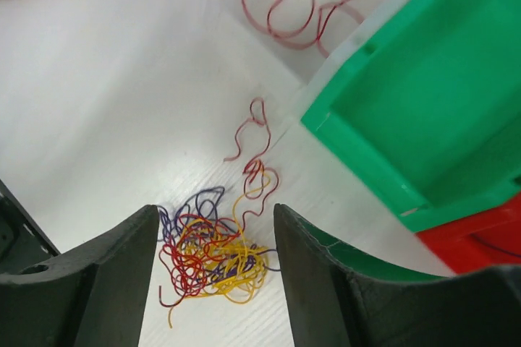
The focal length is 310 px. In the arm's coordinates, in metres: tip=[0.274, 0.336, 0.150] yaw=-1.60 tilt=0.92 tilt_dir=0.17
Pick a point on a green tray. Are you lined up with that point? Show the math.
Green tray: at (416, 113)
Spot straight below the gripper: (257, 193)
Gap right in the picture ≈ 0.131 m
Gap up in the picture ≈ 0.066 m
Picture right, in the arm's axes = (cos(yaw), sin(yaw)) = (cos(-1.60), sin(-1.60)) = (-0.029, -1.000)
Picture up, in the arm's axes = (-sin(yaw), cos(yaw)) = (1.000, -0.029)
Move = gap right * picture right + gap up * picture up = 0.131 * (-0.029, -1.000) + 0.066 * (1.000, -0.029) = (0.062, -0.133) m
Goal = tip + move = (0.274, 0.336) + (0.062, -0.133) = (0.336, 0.203) m
Distance to move = sqrt(0.062^2 + (-0.133)^2) = 0.147 m
Lined up (within 0.02 m)? 0.147 >= 0.02, so no
